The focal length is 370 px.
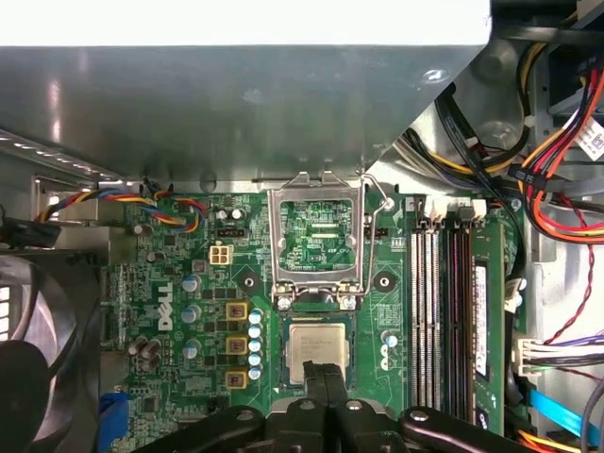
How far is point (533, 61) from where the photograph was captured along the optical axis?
0.702 feet

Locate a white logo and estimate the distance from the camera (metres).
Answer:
(166,307), 0.207 metres

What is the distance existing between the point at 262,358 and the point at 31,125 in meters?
0.150

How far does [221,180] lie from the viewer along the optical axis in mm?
215

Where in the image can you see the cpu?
[316, 344]

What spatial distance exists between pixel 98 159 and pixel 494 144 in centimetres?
21.6

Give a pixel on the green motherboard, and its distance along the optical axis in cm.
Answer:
[151, 273], 20.7 cm

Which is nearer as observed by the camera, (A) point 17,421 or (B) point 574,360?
(A) point 17,421

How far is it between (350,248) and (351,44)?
147 mm

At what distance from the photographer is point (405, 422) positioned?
101 mm

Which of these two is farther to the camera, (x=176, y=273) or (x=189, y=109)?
(x=176, y=273)

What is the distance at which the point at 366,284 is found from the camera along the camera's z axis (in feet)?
0.675

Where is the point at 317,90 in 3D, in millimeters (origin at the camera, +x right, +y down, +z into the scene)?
(4, -34, 90)

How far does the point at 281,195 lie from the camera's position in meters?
0.186

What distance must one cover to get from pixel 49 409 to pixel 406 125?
171 mm

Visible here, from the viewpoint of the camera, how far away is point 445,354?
0.205 meters

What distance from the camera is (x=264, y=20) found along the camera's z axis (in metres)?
0.069

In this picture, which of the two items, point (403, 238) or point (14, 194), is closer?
point (14, 194)

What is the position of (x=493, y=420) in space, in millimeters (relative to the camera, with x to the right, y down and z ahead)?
(91, 91, 176)

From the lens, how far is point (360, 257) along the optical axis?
195 mm
